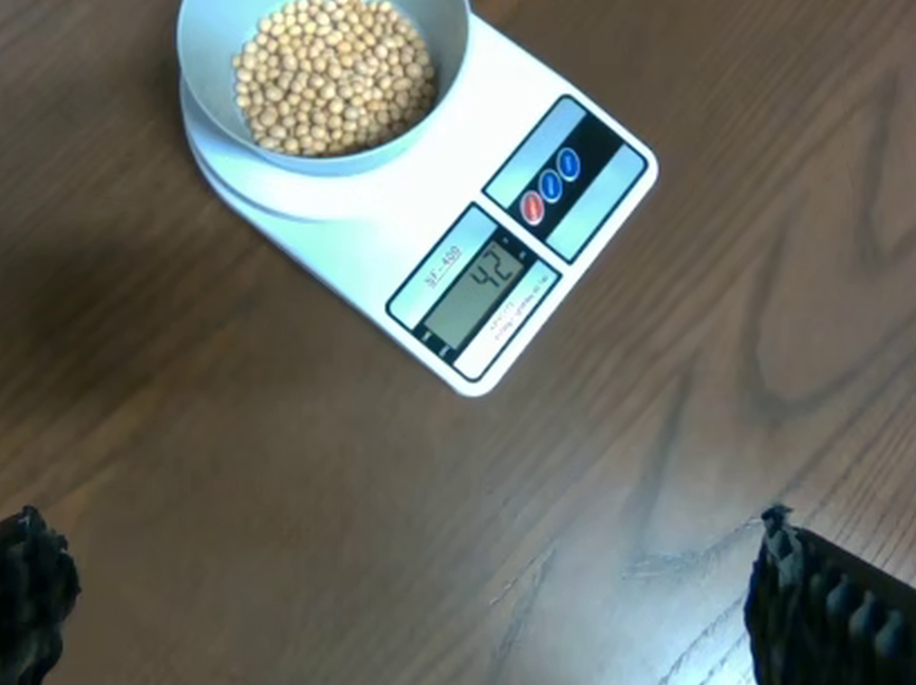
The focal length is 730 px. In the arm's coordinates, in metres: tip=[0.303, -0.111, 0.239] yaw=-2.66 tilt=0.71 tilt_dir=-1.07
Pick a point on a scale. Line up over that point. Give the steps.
Scale: at (451, 238)
Going straight down, the gripper lands at: (415, 516)
Gap right in the image ≈ 0.016 m
Gap up in the image ≈ 0.127 m
Image right, in the arm's axes = (cos(yaw), sin(yaw)) = (cos(-2.66), sin(-2.66)) = (-0.886, -0.463)
Image up, in the arm's axes = (-sin(yaw), cos(yaw)) = (0.463, -0.886)
Move = gap right * image right + gap up * image up = 0.016 * (-0.886, -0.463) + 0.127 * (0.463, -0.886) = (0.045, -0.120) m
Target = tip + move = (0.303, -0.111) + (0.045, -0.120) = (0.348, -0.231) m
Length of the move = sqrt(0.045^2 + (-0.120)^2) = 0.128 m
Lined up already (within 0.02 m)? 0.128 >= 0.02, so no
